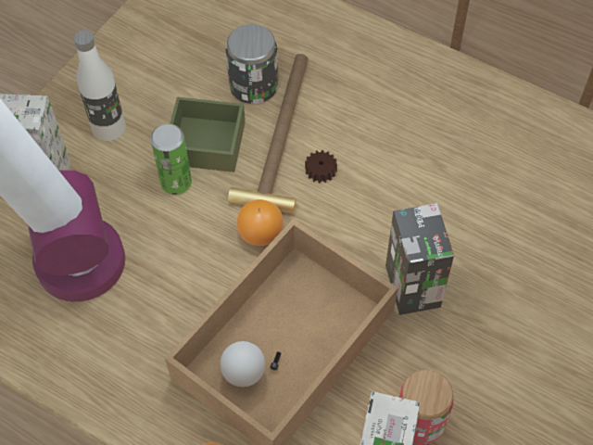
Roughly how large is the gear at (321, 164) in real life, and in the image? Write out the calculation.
True size ≈ 5.4 cm
Opposite edges: (321, 151), (321, 182)
Size in the image = 182 - 151 = 31 px
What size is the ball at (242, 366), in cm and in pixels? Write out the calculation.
True size ≈ 6.4 cm
Opposite edges: (242, 341), (242, 386)
Size in the image = 386 - 341 = 45 px
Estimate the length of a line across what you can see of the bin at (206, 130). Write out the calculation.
True size ≈ 12.0 cm
Opposite edges: (202, 167), (210, 100)
Size in the image = √((210 - 202)² + (167 - 100)²) = 67 px
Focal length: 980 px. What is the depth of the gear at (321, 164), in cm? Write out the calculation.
Depth = focal length · true size / size in the image = 980 · 5.4 / 31 = 170.7 cm
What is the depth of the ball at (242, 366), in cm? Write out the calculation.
Depth = focal length · true size / size in the image = 980 · 6.4 / 45 = 139.4 cm
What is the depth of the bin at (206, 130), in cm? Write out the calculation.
Depth = focal length · true size / size in the image = 980 · 12.0 / 67 = 175.5 cm
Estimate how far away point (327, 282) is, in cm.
155.9
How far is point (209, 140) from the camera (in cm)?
170.7
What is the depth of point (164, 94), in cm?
176.6
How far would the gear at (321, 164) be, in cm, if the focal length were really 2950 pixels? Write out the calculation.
Depth = focal length · true size / size in the image = 2950 · 5.4 / 31 = 513.9 cm
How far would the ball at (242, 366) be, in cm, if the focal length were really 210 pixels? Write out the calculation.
Depth = focal length · true size / size in the image = 210 · 6.4 / 45 = 29.9 cm
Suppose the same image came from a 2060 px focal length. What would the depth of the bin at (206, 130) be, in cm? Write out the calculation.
Depth = focal length · true size / size in the image = 2060 · 12.0 / 67 = 369.0 cm
